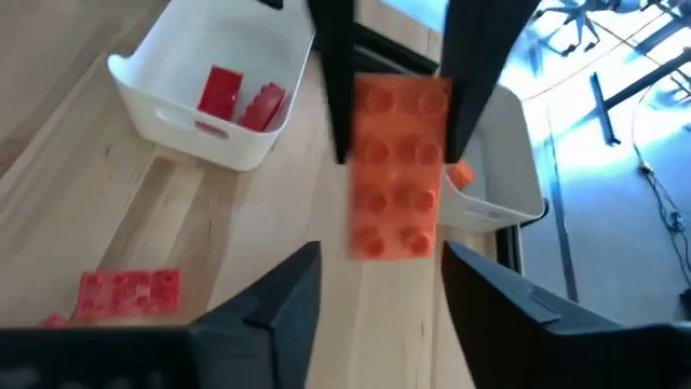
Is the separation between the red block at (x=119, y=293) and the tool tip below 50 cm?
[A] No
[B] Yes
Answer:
B
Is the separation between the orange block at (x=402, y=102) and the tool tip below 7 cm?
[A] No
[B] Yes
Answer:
B
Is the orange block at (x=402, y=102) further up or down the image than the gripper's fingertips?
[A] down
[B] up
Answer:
B
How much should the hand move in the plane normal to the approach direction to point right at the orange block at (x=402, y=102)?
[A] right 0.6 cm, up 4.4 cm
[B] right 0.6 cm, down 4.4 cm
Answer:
A
